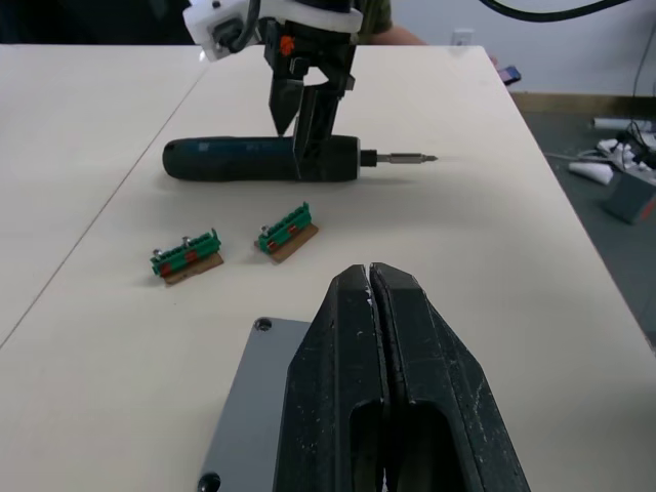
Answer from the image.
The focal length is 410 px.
Q: Compare the depth of the spot at (43,400) and the lid seen at (242,411); which is closer to the camera?
A: The lid seen at (242,411).
Q: Compare the depth of the spot at (101,272) and the spot at (69,358); which is closer to the camera?
A: The spot at (69,358).
Q: Compare the depth of the spot at (300,68) and the spot at (214,220); which is closer to the camera?
A: The spot at (300,68).
